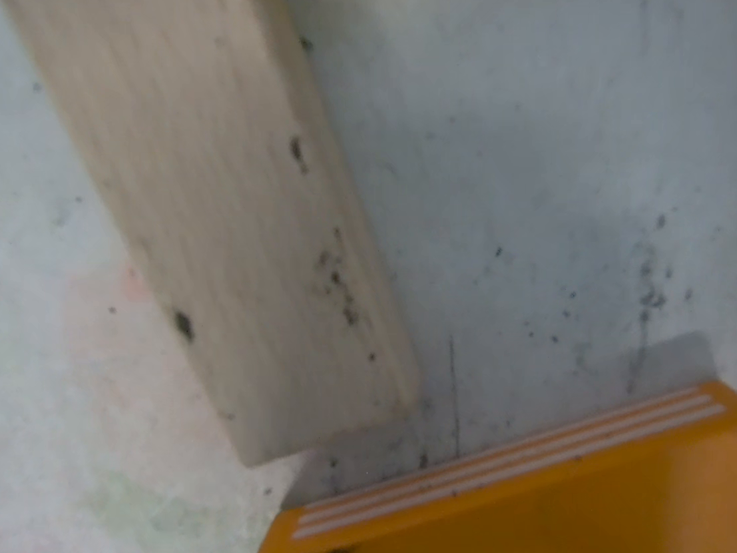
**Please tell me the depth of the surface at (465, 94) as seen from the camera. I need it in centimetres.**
about 6.8 centimetres

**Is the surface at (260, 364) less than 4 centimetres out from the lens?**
no

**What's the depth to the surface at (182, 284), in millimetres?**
about 66 millimetres

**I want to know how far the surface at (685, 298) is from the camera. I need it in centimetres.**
about 6.8 centimetres

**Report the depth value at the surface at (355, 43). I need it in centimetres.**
about 6.9 centimetres

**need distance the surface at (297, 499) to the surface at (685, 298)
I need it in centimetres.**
about 7.9 centimetres

